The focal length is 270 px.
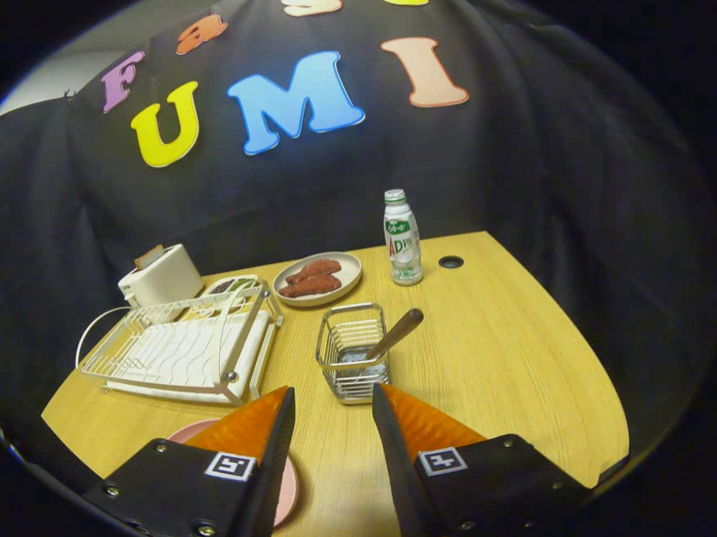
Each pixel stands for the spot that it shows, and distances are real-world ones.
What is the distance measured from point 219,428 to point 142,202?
1016 mm

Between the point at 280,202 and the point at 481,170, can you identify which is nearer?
the point at 481,170

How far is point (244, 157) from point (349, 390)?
2.367 ft

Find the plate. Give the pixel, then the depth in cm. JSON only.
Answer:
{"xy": [288, 483], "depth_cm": 17.4}

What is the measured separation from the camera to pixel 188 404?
30.4 cm

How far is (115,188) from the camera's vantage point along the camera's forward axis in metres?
0.676

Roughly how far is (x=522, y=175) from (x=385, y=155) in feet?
1.300

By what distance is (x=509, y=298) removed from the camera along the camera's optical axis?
423 mm

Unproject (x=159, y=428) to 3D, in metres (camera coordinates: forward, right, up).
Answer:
(0.248, -0.293, -0.272)

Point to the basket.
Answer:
(349, 357)

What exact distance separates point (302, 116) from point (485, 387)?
0.766m

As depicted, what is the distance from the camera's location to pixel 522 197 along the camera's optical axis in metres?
0.655

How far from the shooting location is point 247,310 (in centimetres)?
54.3

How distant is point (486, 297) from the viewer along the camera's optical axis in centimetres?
44.3

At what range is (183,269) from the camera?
65.1 cm

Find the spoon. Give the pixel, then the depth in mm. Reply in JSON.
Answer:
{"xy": [393, 335], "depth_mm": 215}

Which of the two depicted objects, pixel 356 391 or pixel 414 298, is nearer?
pixel 356 391

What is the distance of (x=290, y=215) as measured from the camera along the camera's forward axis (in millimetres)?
743

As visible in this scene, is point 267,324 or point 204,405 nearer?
point 204,405

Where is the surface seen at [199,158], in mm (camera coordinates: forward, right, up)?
(657, -472, 399)
